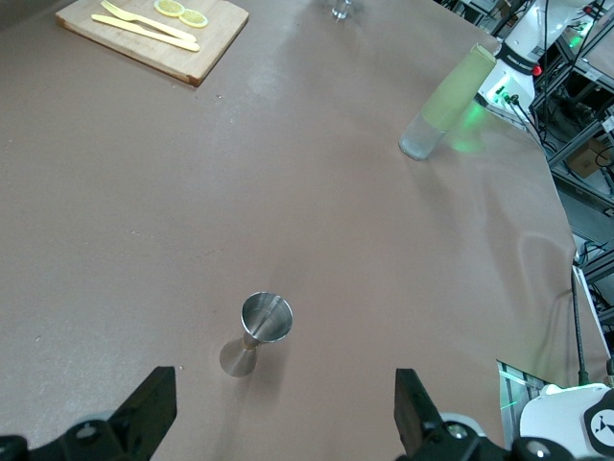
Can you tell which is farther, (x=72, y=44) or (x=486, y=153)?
(x=486, y=153)

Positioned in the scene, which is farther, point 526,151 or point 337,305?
point 526,151

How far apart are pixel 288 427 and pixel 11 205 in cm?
39.3

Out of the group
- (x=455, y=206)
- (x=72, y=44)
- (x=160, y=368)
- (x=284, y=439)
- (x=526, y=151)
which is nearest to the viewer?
(x=160, y=368)

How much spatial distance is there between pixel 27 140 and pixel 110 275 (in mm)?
221

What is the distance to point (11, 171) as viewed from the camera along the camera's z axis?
1.432ft

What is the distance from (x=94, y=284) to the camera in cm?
39.9

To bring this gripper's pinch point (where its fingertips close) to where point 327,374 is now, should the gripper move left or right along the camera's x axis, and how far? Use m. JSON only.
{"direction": "right", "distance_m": 0.031}

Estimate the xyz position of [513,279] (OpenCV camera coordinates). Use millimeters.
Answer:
(376, 83, 683)

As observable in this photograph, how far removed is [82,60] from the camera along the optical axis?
58.4cm

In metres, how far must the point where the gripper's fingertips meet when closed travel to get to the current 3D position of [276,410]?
0.265

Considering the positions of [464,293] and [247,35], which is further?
[247,35]

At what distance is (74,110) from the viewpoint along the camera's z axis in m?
0.523

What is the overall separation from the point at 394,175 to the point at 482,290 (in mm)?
266

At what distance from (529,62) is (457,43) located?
411 millimetres

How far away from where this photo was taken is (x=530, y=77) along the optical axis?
108.4 centimetres

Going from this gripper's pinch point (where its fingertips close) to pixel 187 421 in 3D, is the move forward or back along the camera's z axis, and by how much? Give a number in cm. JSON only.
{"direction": "forward", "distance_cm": 19.5}

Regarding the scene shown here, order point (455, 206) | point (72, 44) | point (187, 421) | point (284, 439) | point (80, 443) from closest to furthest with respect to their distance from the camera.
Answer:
point (80, 443) → point (187, 421) → point (284, 439) → point (72, 44) → point (455, 206)

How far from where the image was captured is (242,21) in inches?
32.19

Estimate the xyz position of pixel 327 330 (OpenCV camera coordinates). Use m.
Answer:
(0.022, 0.123, 0.476)

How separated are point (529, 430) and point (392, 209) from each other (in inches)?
14.92

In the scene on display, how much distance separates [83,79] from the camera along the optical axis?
0.563 m

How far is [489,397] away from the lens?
0.512m

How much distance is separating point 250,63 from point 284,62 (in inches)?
3.44

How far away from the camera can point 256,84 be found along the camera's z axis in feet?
2.393

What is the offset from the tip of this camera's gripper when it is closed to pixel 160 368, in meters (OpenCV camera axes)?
(-0.049, -0.009, -0.017)

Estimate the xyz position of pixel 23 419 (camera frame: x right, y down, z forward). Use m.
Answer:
(-0.245, 0.157, 0.315)
